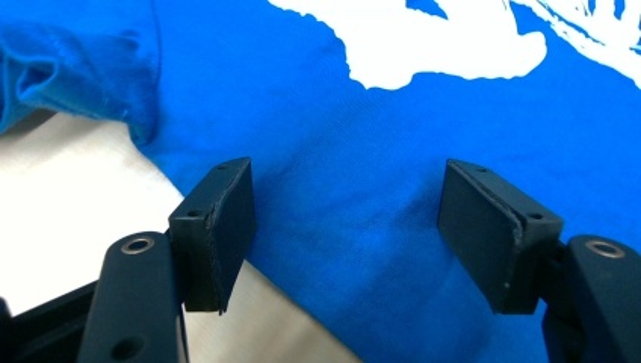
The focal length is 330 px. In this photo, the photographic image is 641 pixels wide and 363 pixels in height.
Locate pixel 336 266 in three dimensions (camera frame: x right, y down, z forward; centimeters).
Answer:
(0.5, 2.7, 10.3)

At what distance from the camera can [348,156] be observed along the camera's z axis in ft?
0.346

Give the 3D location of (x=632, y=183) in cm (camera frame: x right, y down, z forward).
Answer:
(10.5, 0.1, 11.0)

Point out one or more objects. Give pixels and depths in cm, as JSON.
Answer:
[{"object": "table", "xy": [68, 220], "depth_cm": 10.8}, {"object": "blue T-shirt", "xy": [356, 136], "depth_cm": 11.2}]

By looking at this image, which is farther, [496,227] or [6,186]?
[6,186]

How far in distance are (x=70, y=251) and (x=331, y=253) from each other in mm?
84

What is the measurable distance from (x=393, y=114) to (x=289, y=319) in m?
0.077

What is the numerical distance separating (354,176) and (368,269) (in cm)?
2.9

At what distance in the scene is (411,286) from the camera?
0.101 metres

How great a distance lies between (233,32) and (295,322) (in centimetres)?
10.7

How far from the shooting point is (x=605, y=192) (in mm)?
109

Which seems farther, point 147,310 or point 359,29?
point 359,29

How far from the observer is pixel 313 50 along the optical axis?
0.401 ft

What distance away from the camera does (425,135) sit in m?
0.109

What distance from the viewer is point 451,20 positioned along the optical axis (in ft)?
0.415

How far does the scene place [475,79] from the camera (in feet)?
0.394

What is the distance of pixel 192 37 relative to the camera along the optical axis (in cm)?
12.5

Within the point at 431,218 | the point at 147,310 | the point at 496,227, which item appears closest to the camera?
the point at 147,310
